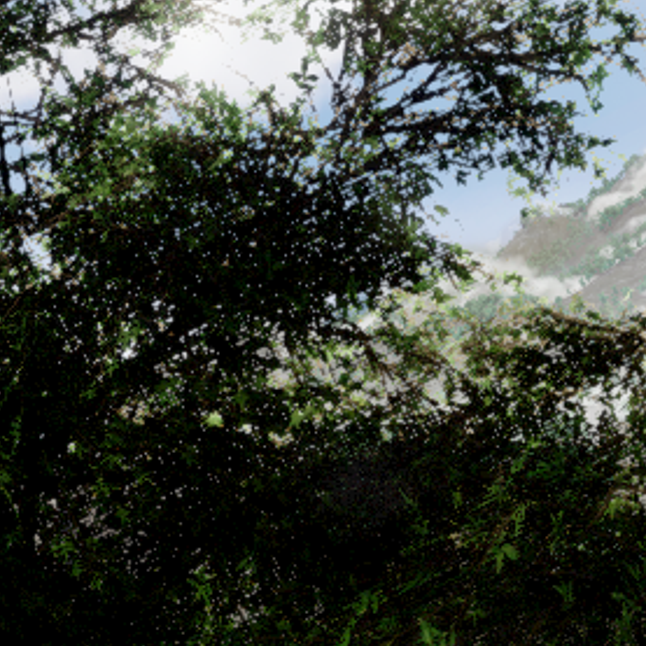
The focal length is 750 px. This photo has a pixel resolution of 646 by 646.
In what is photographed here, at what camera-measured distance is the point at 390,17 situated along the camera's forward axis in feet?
10.0

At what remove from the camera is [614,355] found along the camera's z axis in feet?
19.5

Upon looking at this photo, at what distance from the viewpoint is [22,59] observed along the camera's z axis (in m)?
4.67

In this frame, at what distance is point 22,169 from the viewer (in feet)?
18.2

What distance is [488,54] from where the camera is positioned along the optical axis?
3.46 metres

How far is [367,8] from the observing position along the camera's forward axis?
3.16 m

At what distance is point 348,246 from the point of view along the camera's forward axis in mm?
3928

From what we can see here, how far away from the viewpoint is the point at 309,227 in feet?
14.3
